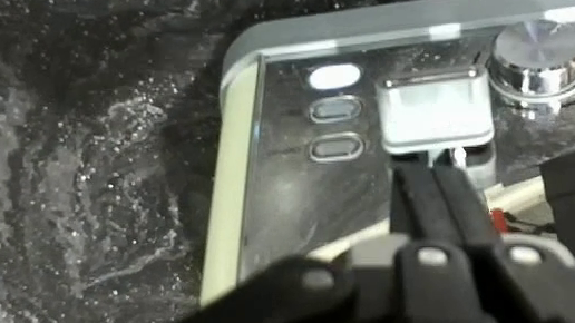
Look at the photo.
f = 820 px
Find the depth of the control panel seen at x=283, y=209.
Answer: Roughly 23.6 cm.
Find the depth of the silver control knob seen at x=538, y=61.
Answer: Roughly 24.5 cm.
Find the depth of the surface at x=449, y=172.
Answer: Roughly 16.4 cm.
Find the depth of the surface at x=553, y=115.
Answer: Roughly 24.8 cm.
Find the depth of the lit indicator light seen at x=335, y=77.
Answer: Roughly 26.4 cm.
Find the depth of the surface at x=539, y=78.
Answer: Roughly 24.6 cm.
Depth to the surface at x=230, y=304, please.
Answer: Roughly 11.4 cm.
camera to the surface at x=568, y=80 distance pls
Answer: Roughly 24.9 cm.
